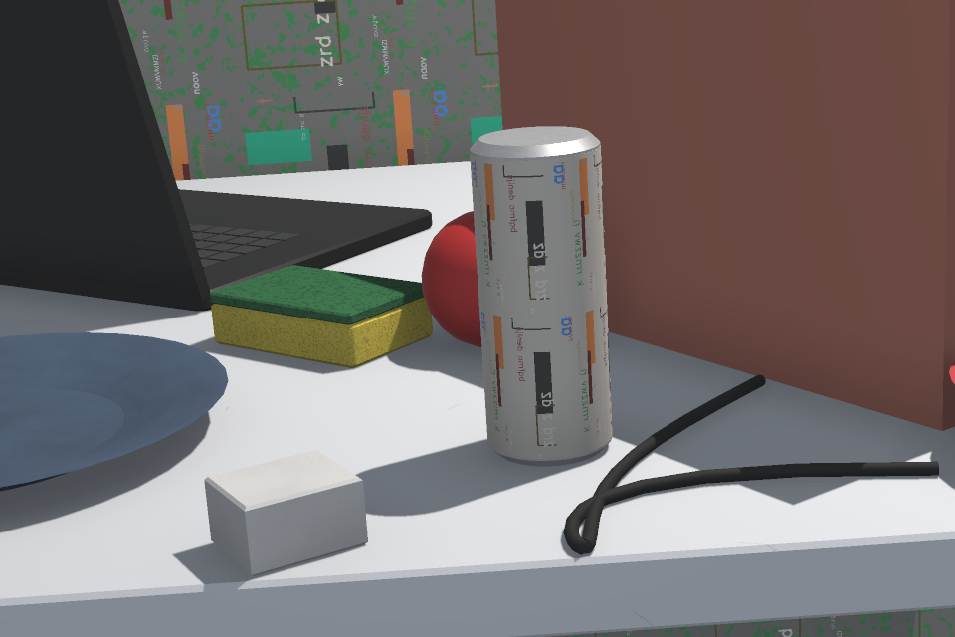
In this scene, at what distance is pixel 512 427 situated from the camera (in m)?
0.669

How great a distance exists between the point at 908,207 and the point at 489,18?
27.77 inches

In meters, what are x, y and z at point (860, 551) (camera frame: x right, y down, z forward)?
(0.138, 0.084, 0.585)

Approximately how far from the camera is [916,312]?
0.682 meters

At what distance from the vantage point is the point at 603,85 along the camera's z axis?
0.817 m

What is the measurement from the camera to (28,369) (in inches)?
32.31

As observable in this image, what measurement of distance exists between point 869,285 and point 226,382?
292 millimetres

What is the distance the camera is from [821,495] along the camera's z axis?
62.6cm

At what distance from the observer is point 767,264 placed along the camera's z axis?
748 millimetres

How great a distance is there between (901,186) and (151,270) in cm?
45.8

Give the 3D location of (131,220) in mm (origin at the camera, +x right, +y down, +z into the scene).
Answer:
(-199, -56, 936)

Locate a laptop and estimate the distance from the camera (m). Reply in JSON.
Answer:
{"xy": [120, 185], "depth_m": 0.925}

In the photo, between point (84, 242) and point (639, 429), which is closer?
point (639, 429)

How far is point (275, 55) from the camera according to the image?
4.369ft

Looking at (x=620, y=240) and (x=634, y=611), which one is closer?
(x=634, y=611)

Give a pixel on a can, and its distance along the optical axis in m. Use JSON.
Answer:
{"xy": [542, 294], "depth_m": 0.649}

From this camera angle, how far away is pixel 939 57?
0.646 m

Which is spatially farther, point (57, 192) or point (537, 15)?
point (57, 192)

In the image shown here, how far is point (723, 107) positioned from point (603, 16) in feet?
0.302
